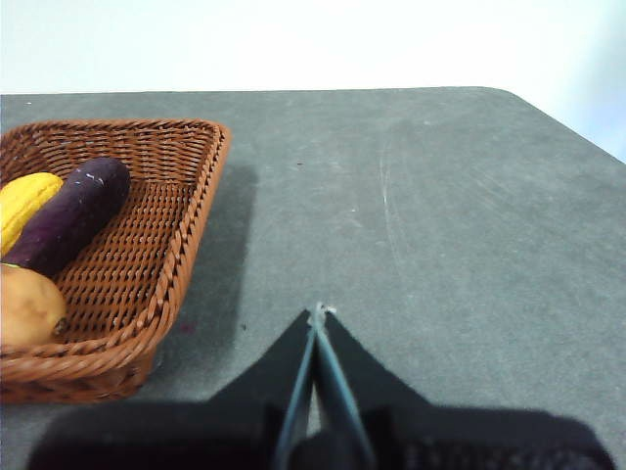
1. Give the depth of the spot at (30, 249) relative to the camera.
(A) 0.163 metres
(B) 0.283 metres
(B)
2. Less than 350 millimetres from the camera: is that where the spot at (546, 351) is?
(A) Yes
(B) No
(A)
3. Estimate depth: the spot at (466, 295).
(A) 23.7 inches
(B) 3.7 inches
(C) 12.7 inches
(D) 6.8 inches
(C)
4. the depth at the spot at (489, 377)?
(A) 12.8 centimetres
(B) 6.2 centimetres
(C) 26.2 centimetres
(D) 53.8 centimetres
(C)
